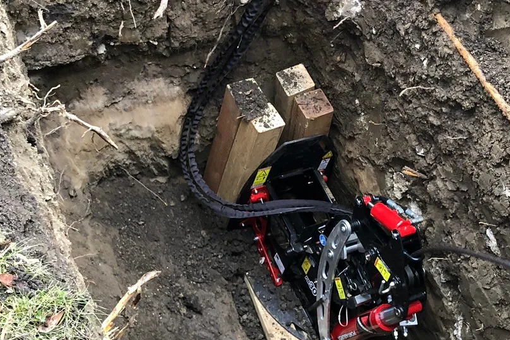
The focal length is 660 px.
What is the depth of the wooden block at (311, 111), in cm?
383.0
